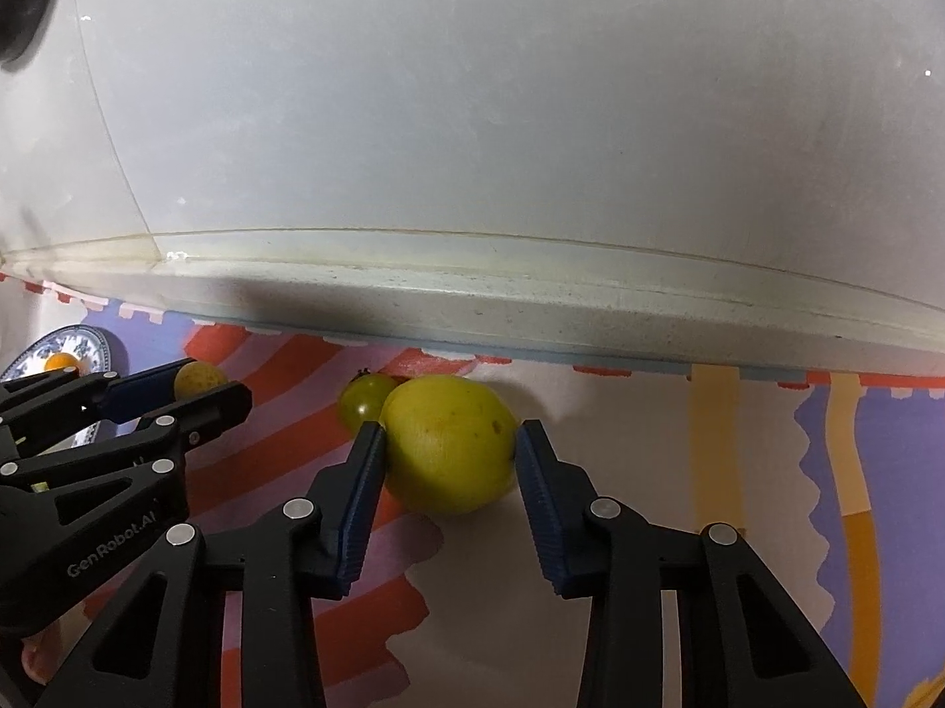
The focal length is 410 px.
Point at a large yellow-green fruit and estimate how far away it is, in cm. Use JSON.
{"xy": [450, 431], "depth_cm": 10.9}
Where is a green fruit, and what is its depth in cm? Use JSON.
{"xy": [362, 402], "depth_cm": 14.8}
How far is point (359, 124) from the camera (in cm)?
13.8
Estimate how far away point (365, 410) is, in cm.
14.6
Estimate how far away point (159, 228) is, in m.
0.202
